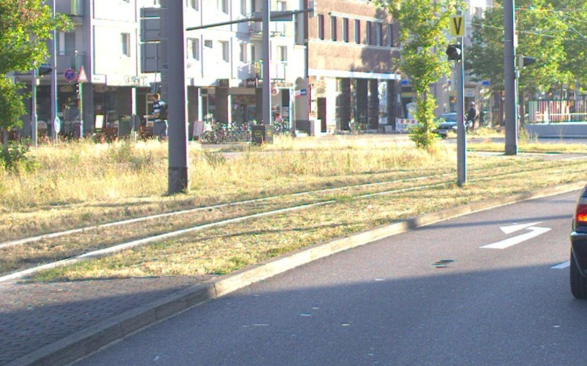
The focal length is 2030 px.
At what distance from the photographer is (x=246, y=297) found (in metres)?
16.7

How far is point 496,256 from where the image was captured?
21488 mm

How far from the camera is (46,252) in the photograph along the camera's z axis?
22180 mm

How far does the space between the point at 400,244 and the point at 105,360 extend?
11188mm

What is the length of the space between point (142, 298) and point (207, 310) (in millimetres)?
659

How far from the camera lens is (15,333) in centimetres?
1346

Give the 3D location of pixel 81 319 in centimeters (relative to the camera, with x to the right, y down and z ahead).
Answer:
(-148, 94, 1425)

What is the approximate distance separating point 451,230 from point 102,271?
7608 mm

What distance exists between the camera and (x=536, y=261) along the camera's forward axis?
20.7 meters

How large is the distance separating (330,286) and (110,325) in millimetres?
4642

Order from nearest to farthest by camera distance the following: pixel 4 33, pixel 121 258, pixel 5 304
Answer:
pixel 5 304, pixel 121 258, pixel 4 33

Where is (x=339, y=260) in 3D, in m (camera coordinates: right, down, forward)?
(0.47, 0.79, 20.79)

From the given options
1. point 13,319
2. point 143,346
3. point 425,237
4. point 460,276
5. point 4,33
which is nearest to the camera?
point 143,346

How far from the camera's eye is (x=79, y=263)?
805 inches

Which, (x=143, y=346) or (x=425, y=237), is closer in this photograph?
(x=143, y=346)

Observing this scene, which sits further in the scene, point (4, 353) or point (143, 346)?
point (143, 346)

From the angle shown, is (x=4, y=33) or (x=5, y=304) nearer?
(x=5, y=304)

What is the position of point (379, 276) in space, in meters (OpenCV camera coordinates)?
(0.81, 0.87, 18.98)

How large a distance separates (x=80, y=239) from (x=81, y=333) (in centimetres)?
1106

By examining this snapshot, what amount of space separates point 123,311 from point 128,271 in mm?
4093

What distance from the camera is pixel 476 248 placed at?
74.9 ft

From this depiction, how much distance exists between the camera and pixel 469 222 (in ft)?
89.2

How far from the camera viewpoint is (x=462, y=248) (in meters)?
22.8
